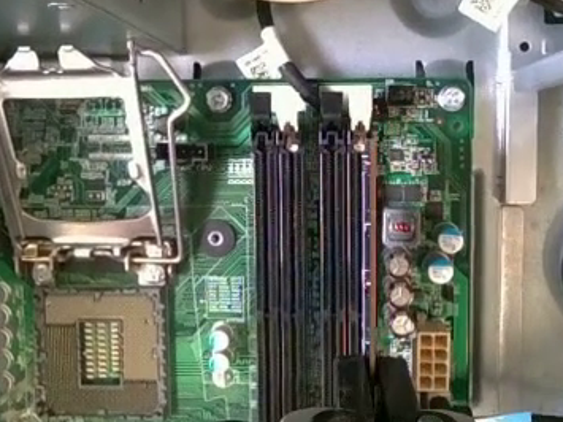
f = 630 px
Depth of the surface at (x=560, y=354) from the viewer? Give it in inches. Digits only. -> 8.2
Depth of the surface at (x=21, y=241) from the viewer? Give it in inches. Digits only. -> 7.9
Depth of the square silver processor socket at (x=102, y=348) from the viewer? Give it in inches. Digits only. -> 8.2
Depth of the surface at (x=392, y=7) from the viewer? Give it in inches. Digits only. -> 7.8
Depth of the surface at (x=225, y=81) from the viewer? Give it in inches. Digits only. -> 7.6
Depth of the surface at (x=349, y=162) from the viewer? Give it in inches. Digits only. -> 7.4
How far back from the lens is the surface at (x=306, y=333)? Give it in inches. Digits only. -> 7.7
